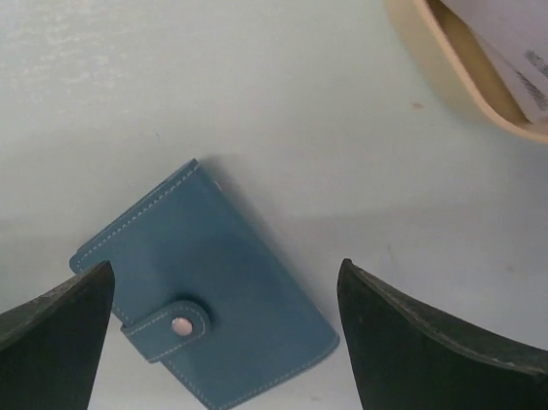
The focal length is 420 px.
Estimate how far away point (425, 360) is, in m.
0.09
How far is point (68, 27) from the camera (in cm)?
16.7
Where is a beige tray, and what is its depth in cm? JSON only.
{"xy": [457, 70], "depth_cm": 12.1}
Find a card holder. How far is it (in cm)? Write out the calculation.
Location: (216, 312)
Opposite edges: (130, 209), (272, 386)
Size in the image = √((272 − 130)² + (386 − 209)²) = 227 px
Actual size ≈ 10.3 cm
Distance = focal length × actual size ÷ size in the image = 420 × 10.3 ÷ 227 = 19.1 cm
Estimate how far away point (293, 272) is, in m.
0.20
